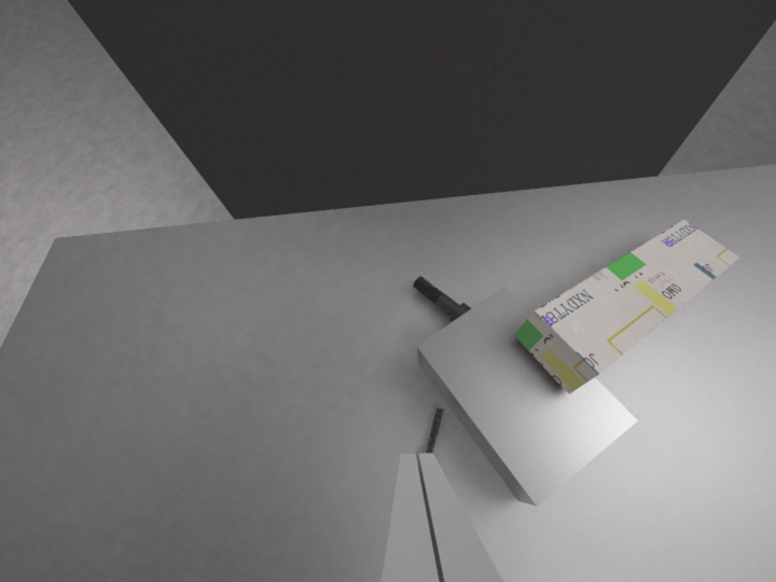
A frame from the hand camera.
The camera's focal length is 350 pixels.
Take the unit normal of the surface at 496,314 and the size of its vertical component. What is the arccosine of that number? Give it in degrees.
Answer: 0
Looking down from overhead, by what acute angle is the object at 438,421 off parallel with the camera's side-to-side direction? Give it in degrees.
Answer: 72
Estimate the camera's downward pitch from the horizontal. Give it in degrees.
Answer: 62
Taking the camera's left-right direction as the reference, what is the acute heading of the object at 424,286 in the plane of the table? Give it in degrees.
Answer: 44
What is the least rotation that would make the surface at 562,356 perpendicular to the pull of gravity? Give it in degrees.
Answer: 73
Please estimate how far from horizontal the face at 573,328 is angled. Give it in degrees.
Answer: 17
